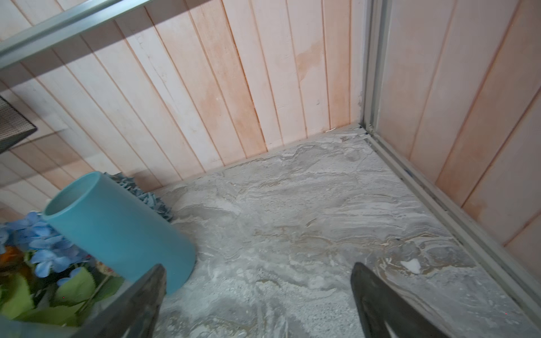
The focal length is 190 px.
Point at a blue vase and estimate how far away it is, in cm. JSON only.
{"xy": [94, 213], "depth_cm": 21.7}
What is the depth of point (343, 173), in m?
0.40
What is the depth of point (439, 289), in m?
0.23
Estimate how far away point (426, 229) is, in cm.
28.1
